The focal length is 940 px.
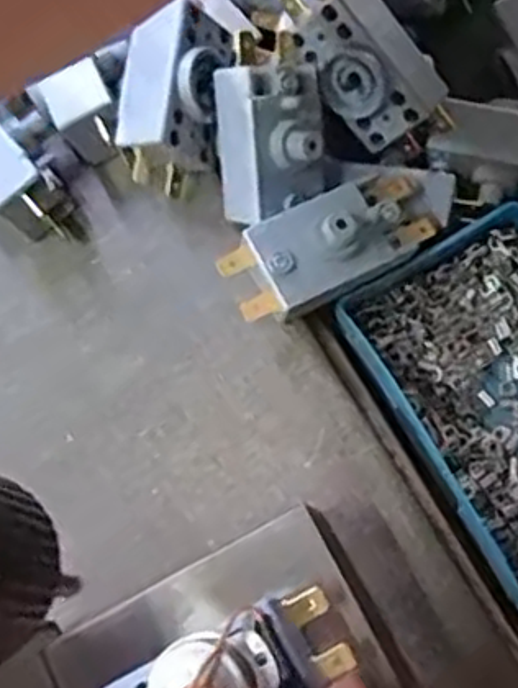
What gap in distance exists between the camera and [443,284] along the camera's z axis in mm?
302

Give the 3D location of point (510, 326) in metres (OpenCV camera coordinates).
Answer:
(0.082, -0.006, 0.299)

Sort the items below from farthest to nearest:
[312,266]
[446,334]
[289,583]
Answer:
[446,334] → [312,266] → [289,583]

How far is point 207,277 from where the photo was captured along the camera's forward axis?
0.30m

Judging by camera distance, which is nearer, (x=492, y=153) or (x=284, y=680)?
(x=284, y=680)

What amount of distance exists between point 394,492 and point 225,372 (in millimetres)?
64

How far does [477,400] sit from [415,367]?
0.075ft

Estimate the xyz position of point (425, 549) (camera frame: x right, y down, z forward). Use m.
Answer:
(0.049, 0.060, 0.270)

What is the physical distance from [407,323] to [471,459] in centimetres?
4.8

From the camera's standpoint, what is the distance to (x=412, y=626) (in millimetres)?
263

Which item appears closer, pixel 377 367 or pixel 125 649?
pixel 125 649

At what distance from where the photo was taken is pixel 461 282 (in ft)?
0.99

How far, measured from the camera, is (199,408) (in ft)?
0.95

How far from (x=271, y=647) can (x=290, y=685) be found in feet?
0.03

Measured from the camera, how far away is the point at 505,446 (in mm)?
292

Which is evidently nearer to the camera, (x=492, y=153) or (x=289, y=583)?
(x=289, y=583)

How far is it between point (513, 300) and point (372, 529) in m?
0.09

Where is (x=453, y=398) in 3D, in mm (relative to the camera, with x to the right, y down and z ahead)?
(63, 18, 298)

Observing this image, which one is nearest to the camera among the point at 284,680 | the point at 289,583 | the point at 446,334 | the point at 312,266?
the point at 284,680

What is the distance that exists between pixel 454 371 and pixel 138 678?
0.14 metres

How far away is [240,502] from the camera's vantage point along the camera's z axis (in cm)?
28.1

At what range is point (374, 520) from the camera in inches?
10.71

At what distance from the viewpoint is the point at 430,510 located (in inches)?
10.89
